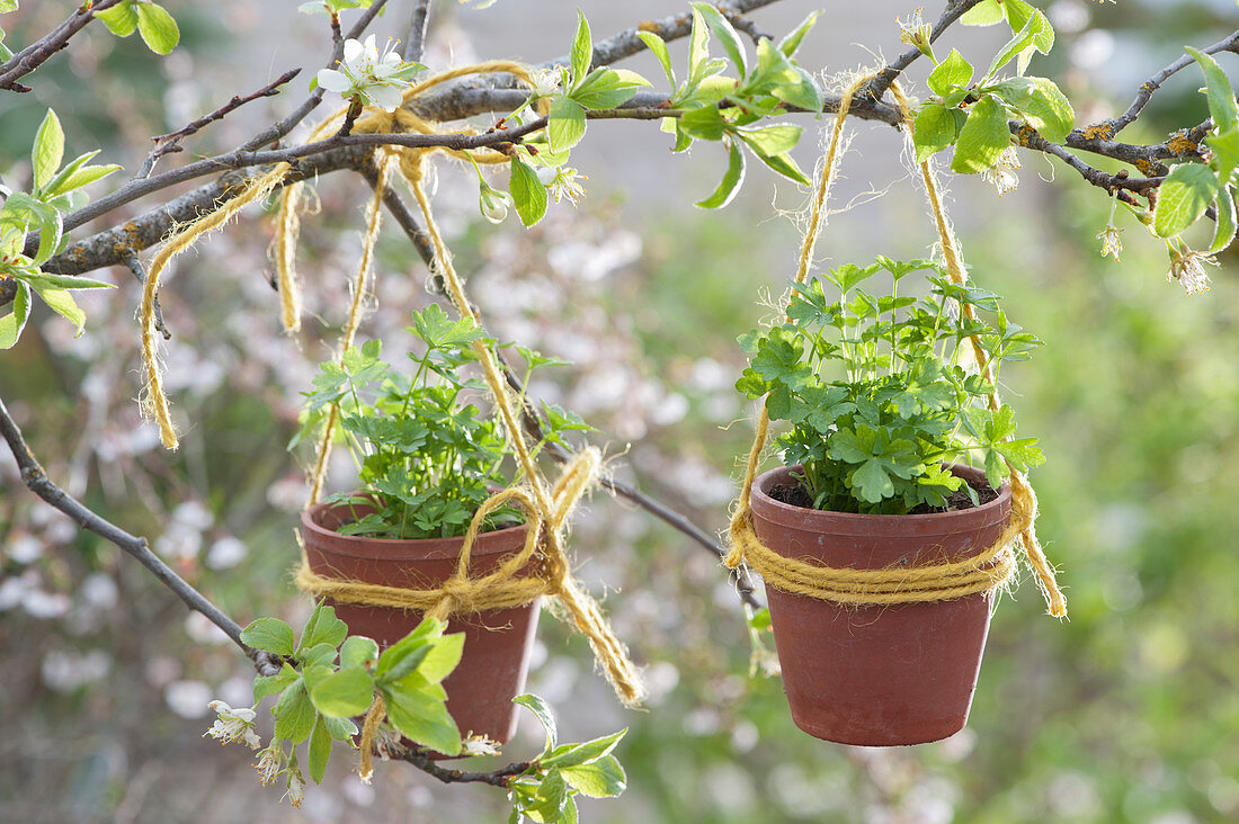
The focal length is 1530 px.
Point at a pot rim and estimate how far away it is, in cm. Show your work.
Position in the image: (872, 520)
Opposite edges: (751, 503), (1008, 516)
Span in pixels = √((1008 − 751)² + (516 − 503)²) = 257 px
True span ≈ 10.1 cm
Distance from the camera = focal length × true span ÷ span in pixels = 1530 × 10.1 ÷ 257 = 60.1 cm
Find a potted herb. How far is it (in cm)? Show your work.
Position in the image: (884, 492)
Opposite edges: (878, 745), (889, 261)
Span in pixels = √((889 − 878)² + (745 − 261)²) = 484 px
True span ≈ 19.6 cm
Distance from the camera = focal length × true span ÷ span in pixels = 1530 × 19.6 ÷ 484 = 62.0 cm
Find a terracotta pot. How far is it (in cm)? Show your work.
Position in the image: (879, 641)
Opposite edges: (796, 467), (899, 742)
Span in pixels = √((899 − 796)² + (742 − 467)²) = 294 px
True span ≈ 11.9 cm
Distance from the camera = focal length × true span ÷ span in pixels = 1530 × 11.9 ÷ 294 = 61.9 cm
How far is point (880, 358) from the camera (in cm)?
64.1
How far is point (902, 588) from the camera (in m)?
0.60
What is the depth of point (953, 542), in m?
0.60
